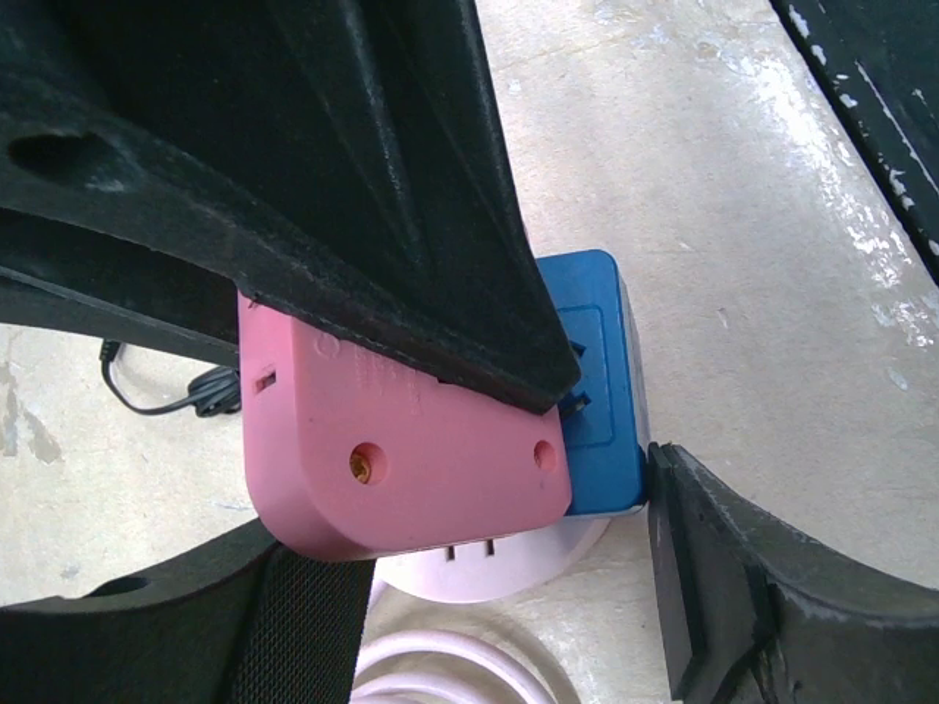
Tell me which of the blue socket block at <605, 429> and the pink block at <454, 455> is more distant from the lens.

The blue socket block

